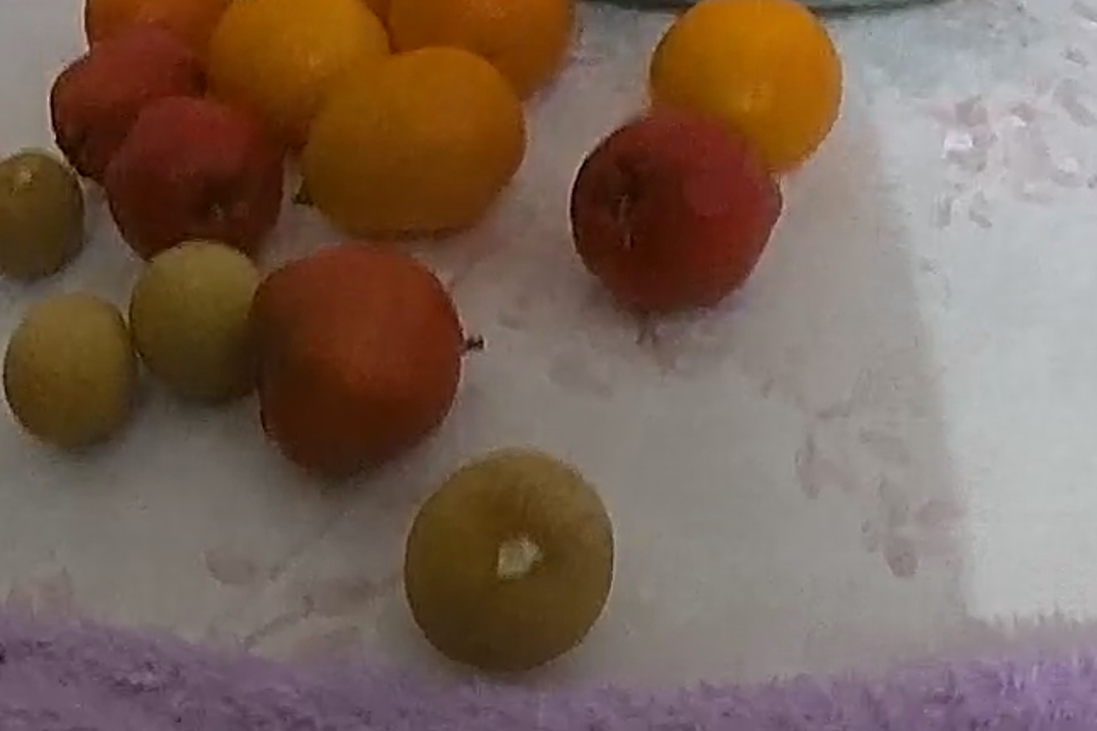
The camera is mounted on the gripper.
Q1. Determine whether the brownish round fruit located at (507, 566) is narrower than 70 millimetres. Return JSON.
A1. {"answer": true}

